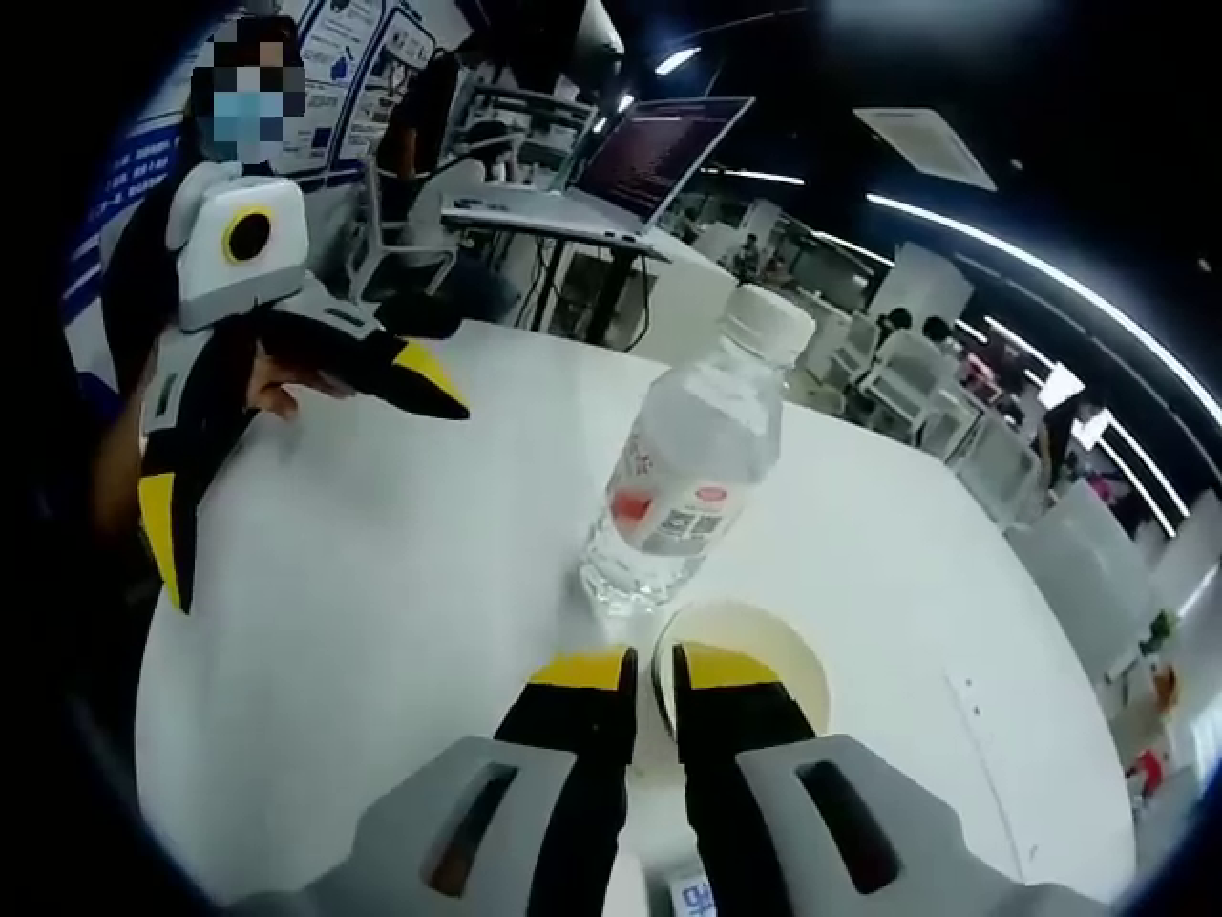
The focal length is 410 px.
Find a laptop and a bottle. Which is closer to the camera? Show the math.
Laptop: at (659, 144), depth ≈ 43.5 cm
Bottle: at (701, 444), depth ≈ 14.6 cm
Compare the depths: 14.6 < 43.5
Closer: bottle
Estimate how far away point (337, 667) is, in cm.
12.6
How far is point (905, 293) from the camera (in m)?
3.840
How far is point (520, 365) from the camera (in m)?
0.383
